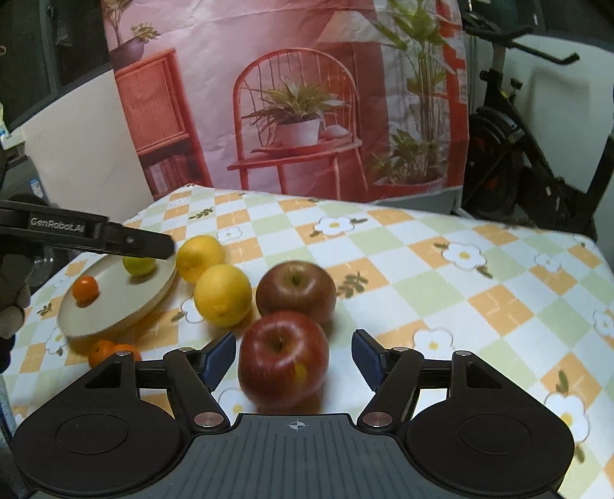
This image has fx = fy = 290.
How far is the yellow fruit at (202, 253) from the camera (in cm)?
32.4
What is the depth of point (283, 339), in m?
0.177
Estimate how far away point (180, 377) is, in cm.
7.6
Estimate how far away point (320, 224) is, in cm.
40.6
